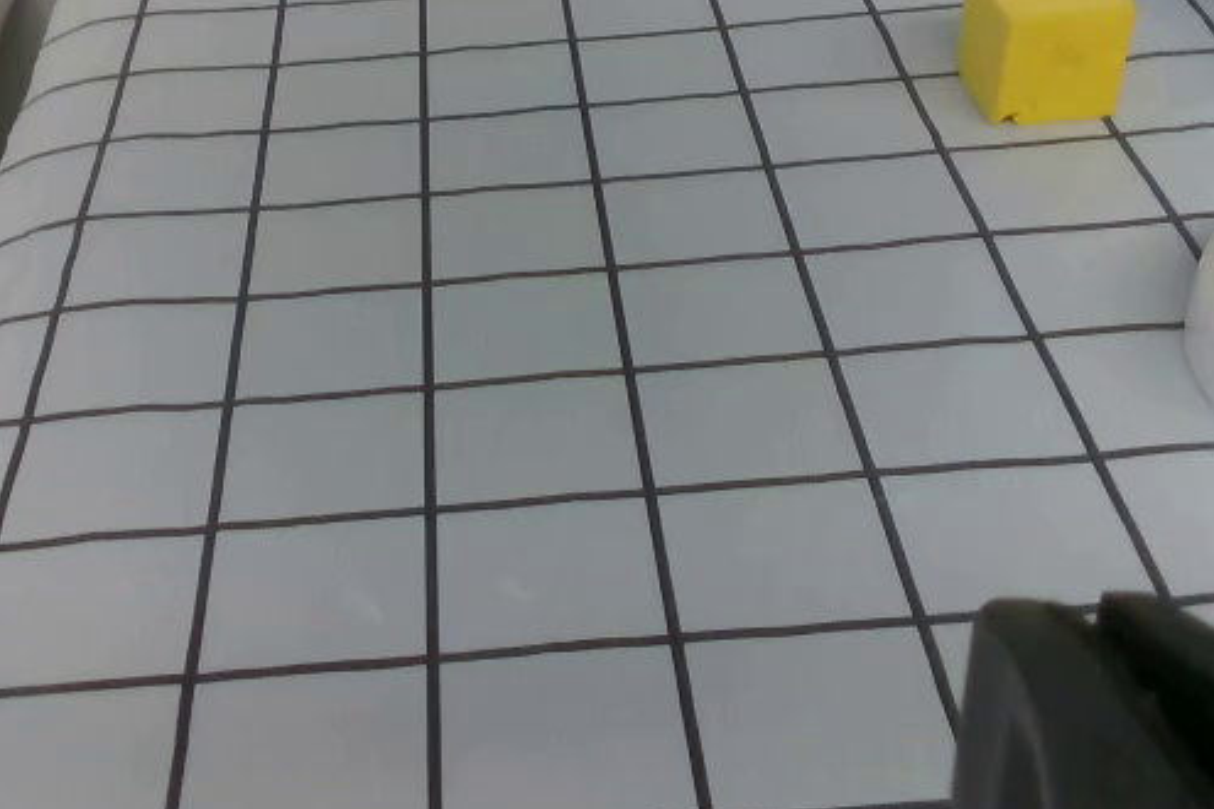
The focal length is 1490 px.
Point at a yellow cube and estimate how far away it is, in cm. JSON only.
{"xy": [1046, 35], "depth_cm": 44.4}
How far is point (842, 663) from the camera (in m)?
0.314
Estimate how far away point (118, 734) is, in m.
0.312
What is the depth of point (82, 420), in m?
0.388
